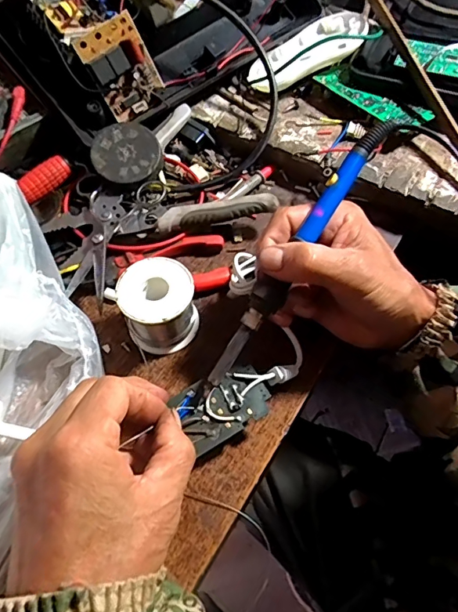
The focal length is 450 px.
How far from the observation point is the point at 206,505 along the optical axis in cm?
27.9

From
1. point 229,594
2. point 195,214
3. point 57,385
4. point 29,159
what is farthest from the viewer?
point 229,594

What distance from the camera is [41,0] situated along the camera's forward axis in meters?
0.38

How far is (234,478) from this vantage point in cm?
28.7

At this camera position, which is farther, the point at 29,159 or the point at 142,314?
the point at 29,159

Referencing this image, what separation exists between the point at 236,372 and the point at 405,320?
0.12 m

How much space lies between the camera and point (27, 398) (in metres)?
0.31

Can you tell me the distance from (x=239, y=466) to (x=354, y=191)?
0.25m

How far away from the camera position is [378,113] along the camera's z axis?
0.39 metres

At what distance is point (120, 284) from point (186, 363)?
0.07 meters

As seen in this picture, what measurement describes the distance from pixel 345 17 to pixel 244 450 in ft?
1.36

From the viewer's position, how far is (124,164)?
0.37m

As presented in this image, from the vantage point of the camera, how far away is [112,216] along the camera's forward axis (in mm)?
367

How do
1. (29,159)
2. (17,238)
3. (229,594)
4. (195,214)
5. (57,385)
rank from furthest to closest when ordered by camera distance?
(229,594), (29,159), (195,214), (57,385), (17,238)

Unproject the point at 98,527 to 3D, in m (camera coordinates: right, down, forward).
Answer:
(-0.058, 0.098, 0.203)

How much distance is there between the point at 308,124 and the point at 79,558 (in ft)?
1.24

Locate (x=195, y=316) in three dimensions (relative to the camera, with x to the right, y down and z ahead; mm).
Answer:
(-26, 8, 346)

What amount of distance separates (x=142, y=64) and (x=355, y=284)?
0.29m

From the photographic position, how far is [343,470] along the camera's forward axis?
1.847ft

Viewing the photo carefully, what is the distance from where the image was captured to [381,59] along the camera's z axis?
0.43 meters

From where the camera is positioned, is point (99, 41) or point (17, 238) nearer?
point (17, 238)

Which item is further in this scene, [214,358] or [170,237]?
[170,237]

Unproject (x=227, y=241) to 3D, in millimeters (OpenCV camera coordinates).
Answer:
(-1, -55, 382)
